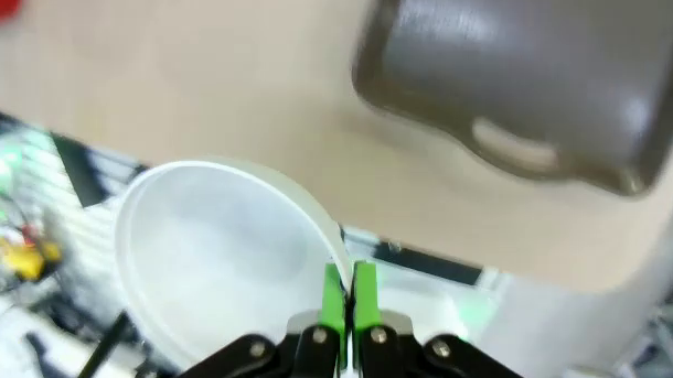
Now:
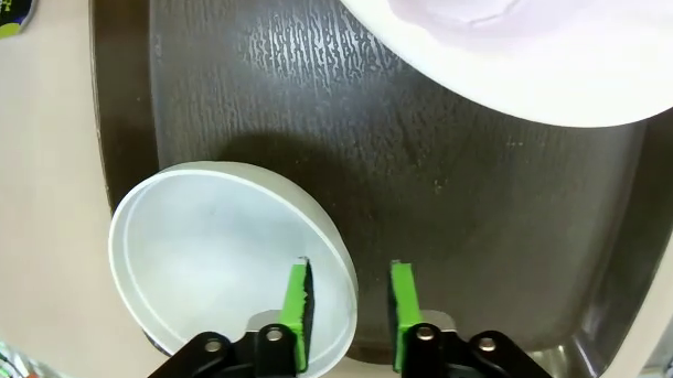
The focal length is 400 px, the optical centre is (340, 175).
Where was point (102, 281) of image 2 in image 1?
[291, 35]
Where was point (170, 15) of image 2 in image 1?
out of view
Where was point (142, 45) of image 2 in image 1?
out of view
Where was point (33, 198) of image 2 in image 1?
out of view
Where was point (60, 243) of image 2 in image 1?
out of view
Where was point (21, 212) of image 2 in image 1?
out of view
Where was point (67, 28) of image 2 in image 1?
out of view
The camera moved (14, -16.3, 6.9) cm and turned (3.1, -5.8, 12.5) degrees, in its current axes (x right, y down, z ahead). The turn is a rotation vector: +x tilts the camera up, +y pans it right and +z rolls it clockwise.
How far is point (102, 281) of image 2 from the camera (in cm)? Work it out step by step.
In image 1: (291, 35)
Lens distortion: too large to triangulate
Estimated depth ~ 24.2 cm
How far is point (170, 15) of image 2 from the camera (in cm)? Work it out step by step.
In image 1: out of view, so can't triangulate
Estimated depth ~ 17.1 cm
